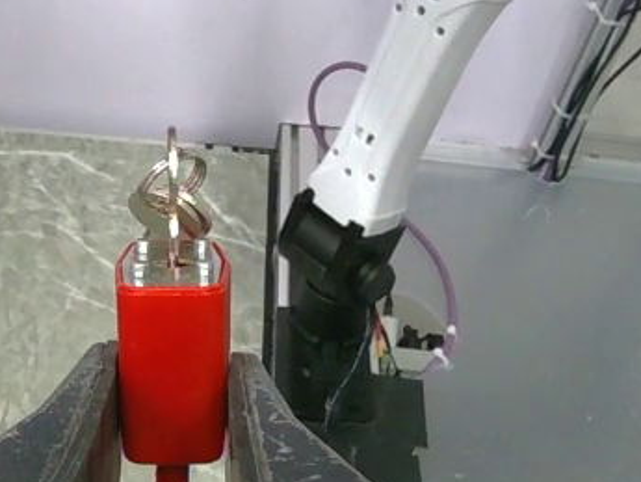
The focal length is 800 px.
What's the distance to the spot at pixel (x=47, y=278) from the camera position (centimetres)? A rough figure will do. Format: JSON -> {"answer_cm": 71}
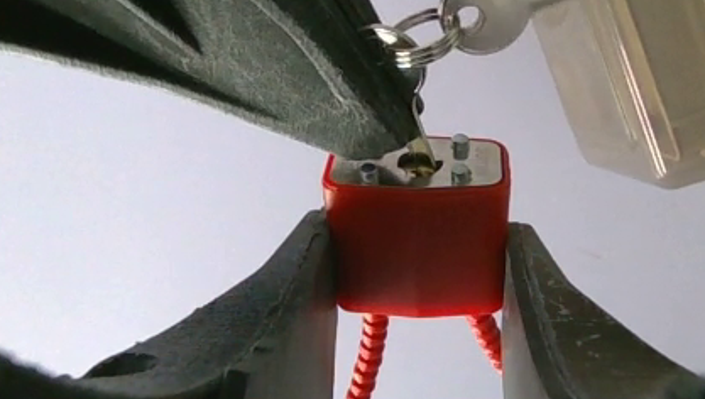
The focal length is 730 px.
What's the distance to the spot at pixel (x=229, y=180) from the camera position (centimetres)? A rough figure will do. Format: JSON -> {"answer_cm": 70}
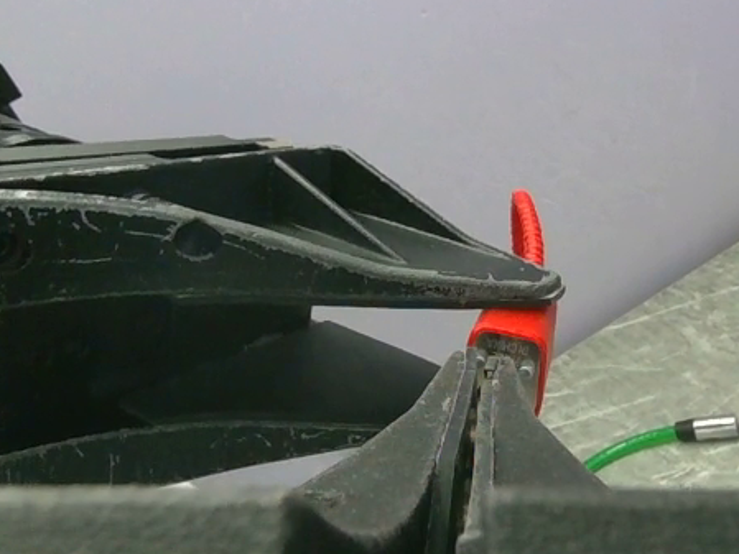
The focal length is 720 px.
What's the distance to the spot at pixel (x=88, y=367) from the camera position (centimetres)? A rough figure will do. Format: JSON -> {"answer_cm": 18}
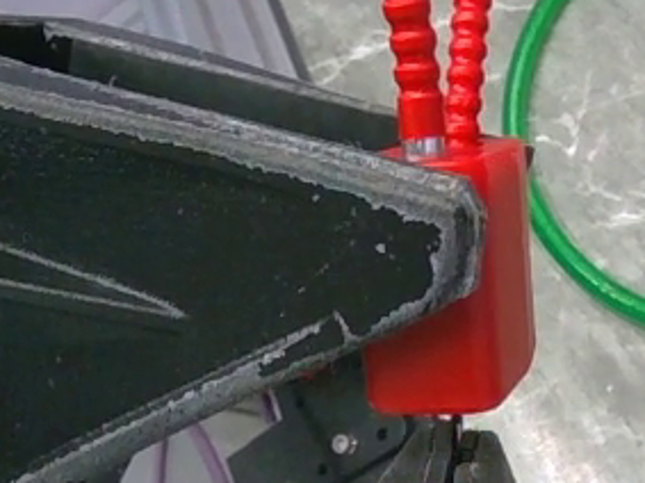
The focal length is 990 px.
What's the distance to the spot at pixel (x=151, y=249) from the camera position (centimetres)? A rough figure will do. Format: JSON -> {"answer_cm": 12}
